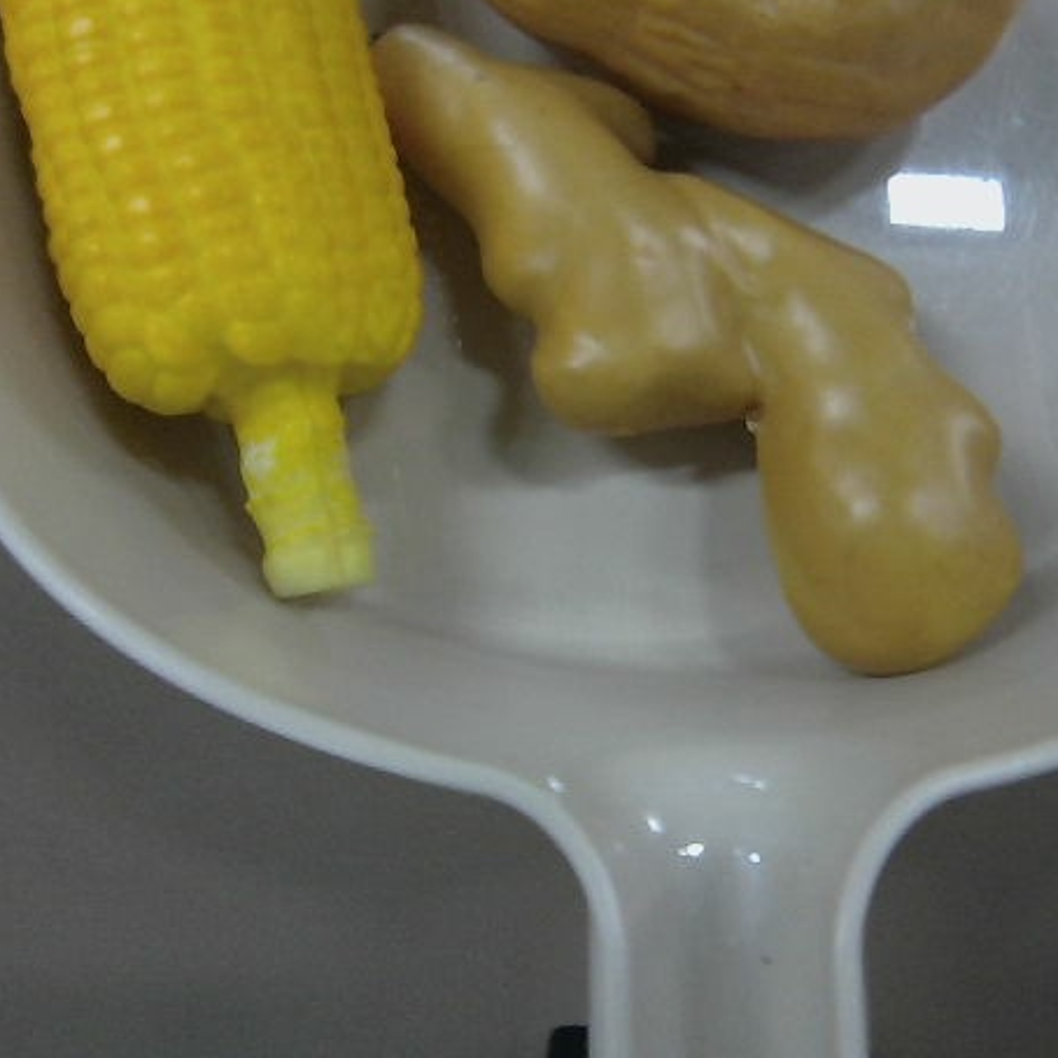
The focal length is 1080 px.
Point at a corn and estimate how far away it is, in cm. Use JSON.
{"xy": [201, 171], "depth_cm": 14.8}
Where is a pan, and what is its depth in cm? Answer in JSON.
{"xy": [674, 753], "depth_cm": 14.0}
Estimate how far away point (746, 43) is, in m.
0.17
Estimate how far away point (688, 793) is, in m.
0.14
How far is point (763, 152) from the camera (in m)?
0.19
